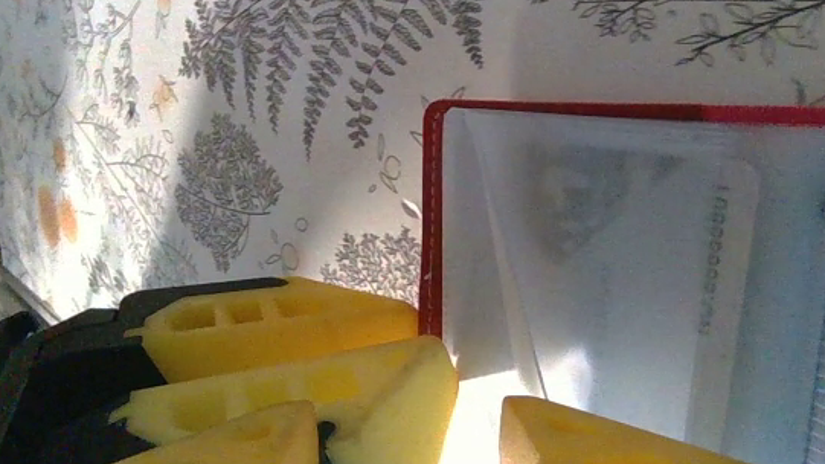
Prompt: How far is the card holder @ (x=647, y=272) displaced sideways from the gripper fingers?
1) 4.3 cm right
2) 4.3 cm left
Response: 1)

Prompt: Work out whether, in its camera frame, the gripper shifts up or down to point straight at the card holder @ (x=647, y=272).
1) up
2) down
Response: 1)

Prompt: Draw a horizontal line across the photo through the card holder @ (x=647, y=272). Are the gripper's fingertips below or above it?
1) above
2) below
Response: 2)

